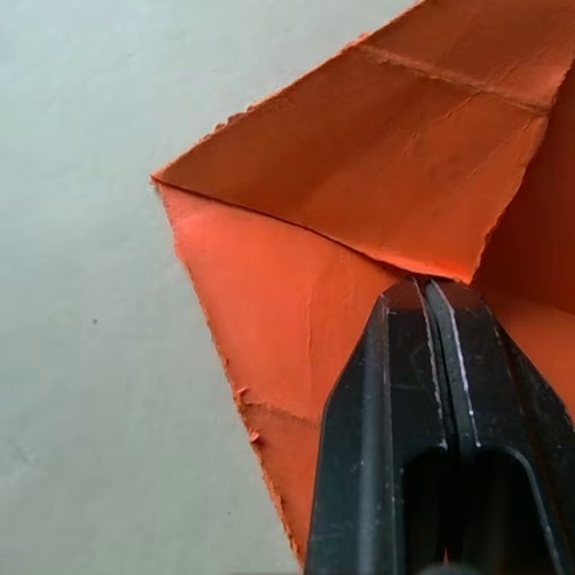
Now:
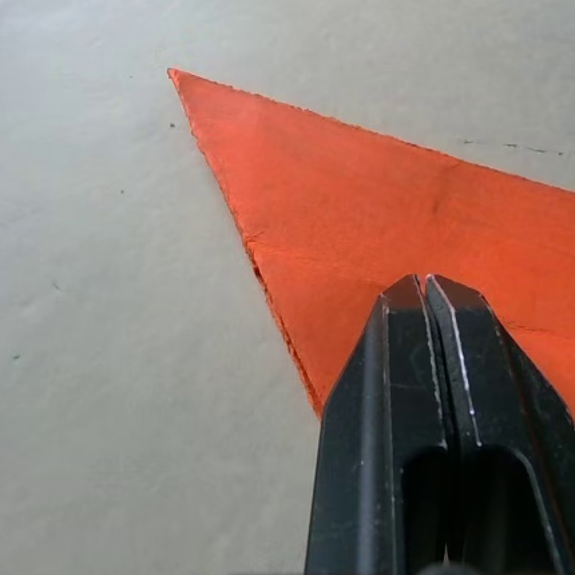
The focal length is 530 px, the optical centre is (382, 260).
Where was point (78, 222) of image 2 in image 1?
[40, 383]
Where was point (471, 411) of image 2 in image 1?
on the gripper
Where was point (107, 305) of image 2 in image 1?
[85, 497]
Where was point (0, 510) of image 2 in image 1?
out of view
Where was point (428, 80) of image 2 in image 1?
hidden
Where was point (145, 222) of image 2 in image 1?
[123, 380]
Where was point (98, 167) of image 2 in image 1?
[59, 305]
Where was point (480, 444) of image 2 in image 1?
on the gripper
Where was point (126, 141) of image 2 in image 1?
[91, 267]
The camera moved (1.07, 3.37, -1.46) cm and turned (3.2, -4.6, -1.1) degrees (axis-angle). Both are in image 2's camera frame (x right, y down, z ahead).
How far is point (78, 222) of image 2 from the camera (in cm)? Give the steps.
Match in image 1: (40, 383)
Lens distortion: small
Without the rotation = (40, 383) rotated by (-3.2, 4.6, 1.1) degrees = (91, 402)
Shift in y = 402 − 222 = 180 px
Pixels from centre = 402 − 260 = 142 px
Depth = (focal length × move down − pixels from centre × move ahead) / shift = (530 × 3.37 − 142 × (-1.46)) / 180 = (1786.1 − (-207.32)) / 180 = 1993.42 / 180 = 11.1 cm
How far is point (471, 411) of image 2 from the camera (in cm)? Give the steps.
Match in image 1: it moves with the camera, so can't triangulate
Depth by eye ≈ 6.1 cm
